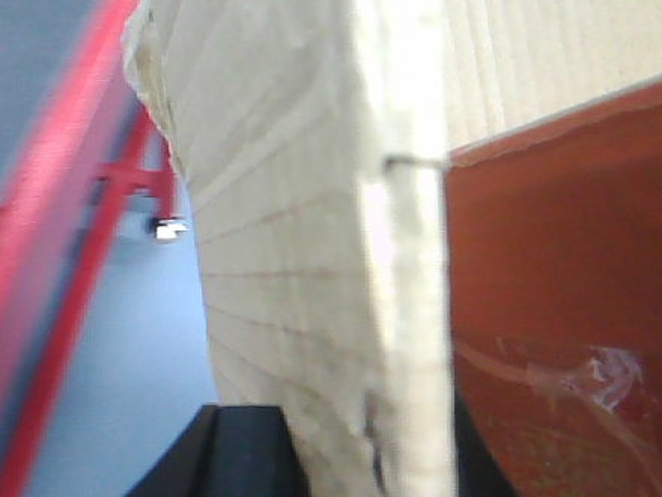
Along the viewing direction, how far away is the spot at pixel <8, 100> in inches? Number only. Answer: 25.7
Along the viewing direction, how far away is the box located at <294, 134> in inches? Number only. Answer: 3.7
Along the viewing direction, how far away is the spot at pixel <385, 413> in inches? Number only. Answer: 3.0
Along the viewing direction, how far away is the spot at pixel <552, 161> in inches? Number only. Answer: 6.7
